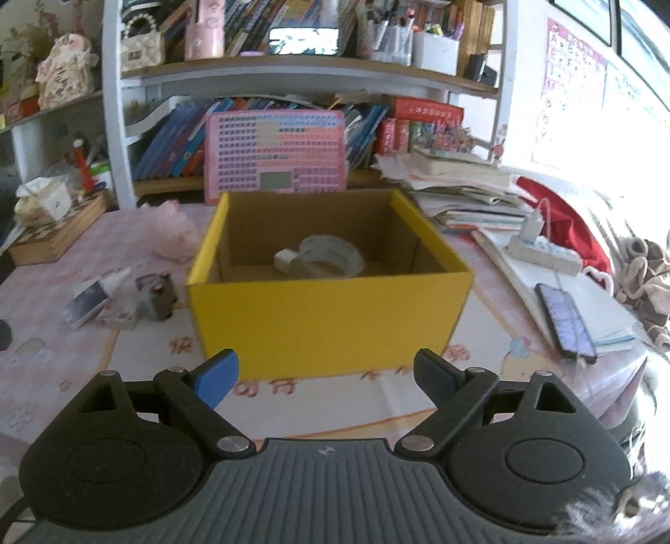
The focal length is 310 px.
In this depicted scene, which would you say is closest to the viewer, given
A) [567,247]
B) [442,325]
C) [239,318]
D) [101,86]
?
[239,318]

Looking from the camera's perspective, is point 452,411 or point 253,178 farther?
point 253,178

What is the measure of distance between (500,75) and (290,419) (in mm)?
879

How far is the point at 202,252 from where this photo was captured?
26.3 cm

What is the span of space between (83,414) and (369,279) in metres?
0.21

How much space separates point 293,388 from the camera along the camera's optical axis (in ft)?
0.95

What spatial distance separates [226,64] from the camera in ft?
1.76

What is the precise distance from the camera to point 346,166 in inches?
27.74

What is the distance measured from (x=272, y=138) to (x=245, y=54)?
211mm

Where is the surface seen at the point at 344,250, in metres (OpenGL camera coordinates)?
(0.029, 0.039, -0.424)

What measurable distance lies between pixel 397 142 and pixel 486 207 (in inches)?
13.66

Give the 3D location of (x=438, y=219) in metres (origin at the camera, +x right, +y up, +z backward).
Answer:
(0.242, 0.125, -0.622)

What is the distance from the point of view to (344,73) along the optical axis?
0.66m

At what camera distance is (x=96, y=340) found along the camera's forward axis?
31.1cm

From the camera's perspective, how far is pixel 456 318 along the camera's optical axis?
28.3cm

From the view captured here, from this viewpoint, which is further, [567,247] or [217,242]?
[567,247]

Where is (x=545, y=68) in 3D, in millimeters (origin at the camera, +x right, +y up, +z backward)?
(910, 861, -811)

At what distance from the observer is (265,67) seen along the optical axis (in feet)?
1.99

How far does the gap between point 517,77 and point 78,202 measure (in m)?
1.50

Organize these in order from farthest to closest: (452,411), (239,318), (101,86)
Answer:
(101,86), (239,318), (452,411)

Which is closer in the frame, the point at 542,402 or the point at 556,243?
the point at 542,402

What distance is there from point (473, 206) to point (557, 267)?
215mm

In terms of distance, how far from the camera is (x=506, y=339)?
353mm
